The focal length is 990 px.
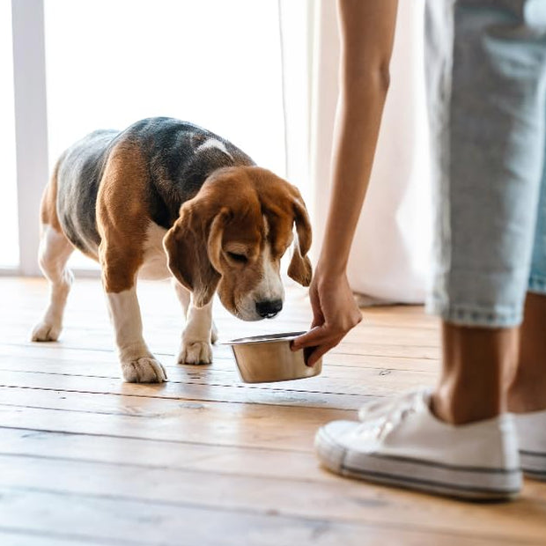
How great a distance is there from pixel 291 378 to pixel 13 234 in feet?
10.6

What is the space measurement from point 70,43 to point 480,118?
3786 millimetres

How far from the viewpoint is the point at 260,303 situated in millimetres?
2265

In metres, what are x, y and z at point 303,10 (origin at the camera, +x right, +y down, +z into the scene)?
(0.13, -1.09, 4.13)

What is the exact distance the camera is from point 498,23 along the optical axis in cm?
131

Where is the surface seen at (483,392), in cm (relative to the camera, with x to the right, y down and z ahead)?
(30, 17, 140)

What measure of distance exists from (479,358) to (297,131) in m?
2.96

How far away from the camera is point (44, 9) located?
475 cm

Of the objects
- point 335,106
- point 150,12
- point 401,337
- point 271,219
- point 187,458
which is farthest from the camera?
point 150,12

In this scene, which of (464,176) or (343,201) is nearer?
(464,176)

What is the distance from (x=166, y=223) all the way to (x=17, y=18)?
2716mm

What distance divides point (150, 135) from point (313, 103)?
1488 millimetres

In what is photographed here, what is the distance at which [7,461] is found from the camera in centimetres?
175

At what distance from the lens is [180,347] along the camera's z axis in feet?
8.93

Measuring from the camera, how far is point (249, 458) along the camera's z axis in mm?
1770

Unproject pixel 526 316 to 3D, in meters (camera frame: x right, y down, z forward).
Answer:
(0.40, 0.07, 1.56)

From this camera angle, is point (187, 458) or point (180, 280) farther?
point (180, 280)

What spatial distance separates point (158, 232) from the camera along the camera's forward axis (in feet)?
8.08

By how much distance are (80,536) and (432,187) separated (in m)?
0.69

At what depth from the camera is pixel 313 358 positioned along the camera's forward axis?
216 centimetres

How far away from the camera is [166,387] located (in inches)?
94.3

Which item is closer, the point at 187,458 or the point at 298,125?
the point at 187,458

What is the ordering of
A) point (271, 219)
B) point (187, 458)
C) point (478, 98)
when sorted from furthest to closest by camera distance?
1. point (271, 219)
2. point (187, 458)
3. point (478, 98)
